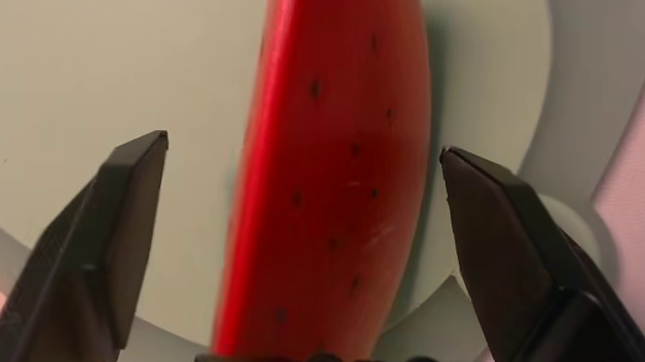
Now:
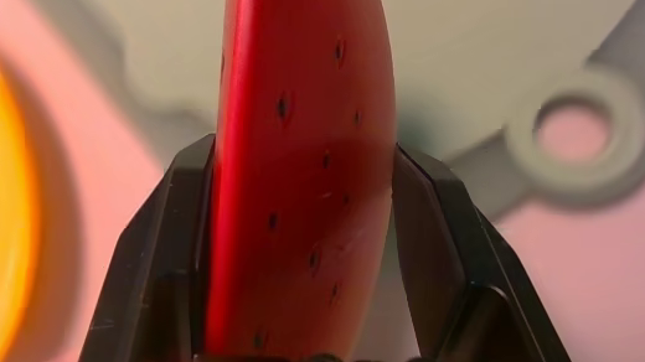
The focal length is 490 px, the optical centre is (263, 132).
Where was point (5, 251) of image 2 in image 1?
out of view
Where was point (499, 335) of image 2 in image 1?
on the gripper
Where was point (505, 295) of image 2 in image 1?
on the gripper
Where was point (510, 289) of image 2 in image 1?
on the gripper
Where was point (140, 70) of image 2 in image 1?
hidden
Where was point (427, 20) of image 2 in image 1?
hidden
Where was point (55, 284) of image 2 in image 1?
out of view
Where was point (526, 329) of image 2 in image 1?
on the gripper
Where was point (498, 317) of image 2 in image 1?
on the gripper
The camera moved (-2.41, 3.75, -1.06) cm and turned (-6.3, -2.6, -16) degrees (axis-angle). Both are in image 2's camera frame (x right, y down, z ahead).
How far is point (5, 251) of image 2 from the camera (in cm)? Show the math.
Match in image 1: out of view, so can't triangulate
Estimated depth ≈ 23.1 cm
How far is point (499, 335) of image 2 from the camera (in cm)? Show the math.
Match in image 1: it moves with the camera, so can't triangulate
Estimated depth ≈ 8.2 cm
